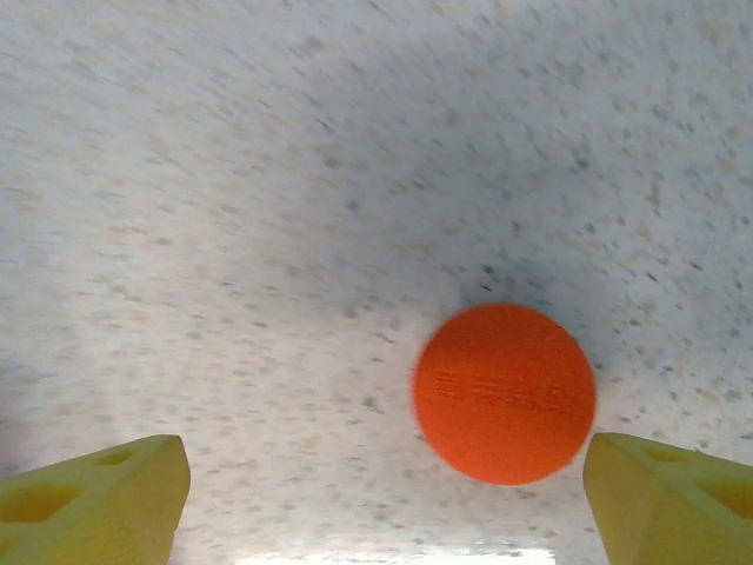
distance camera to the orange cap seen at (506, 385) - 12.7 cm
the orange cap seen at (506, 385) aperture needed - 4.9 cm
